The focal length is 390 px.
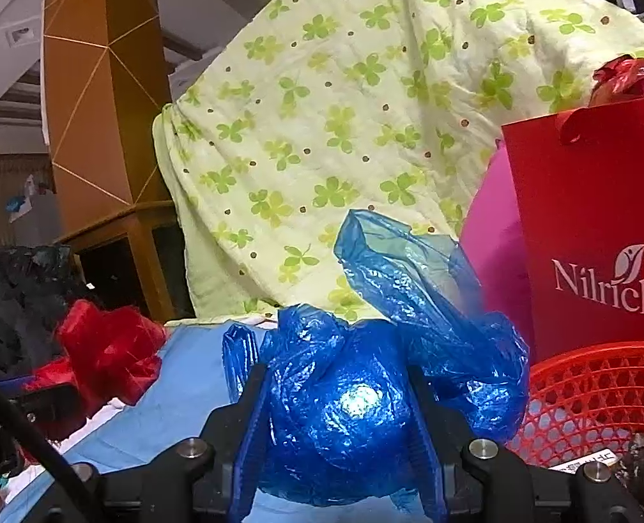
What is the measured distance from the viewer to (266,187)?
3.850 ft

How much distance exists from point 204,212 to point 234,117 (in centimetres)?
34.0

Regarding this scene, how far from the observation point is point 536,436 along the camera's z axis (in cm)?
24.6

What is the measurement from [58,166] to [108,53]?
1.465 feet

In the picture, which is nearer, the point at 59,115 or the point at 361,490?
the point at 361,490

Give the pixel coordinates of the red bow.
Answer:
[109,350]

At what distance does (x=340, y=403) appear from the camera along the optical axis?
10.0 cm

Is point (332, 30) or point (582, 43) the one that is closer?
point (582, 43)

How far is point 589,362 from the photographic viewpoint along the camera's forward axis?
0.243 meters

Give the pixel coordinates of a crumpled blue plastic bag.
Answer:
(365, 382)

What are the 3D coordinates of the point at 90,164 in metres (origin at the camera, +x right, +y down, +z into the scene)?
(-0.795, -0.335, 1.139)

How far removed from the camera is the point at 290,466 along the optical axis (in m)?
0.101

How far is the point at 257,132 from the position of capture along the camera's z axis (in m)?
1.194

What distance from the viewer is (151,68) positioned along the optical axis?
4.259ft

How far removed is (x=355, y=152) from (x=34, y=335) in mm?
974

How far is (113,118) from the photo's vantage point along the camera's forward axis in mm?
1092

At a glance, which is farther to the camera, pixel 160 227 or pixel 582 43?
pixel 160 227

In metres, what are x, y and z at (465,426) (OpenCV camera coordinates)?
(0.034, 0.040, 0.083)

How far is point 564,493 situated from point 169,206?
54.21 inches
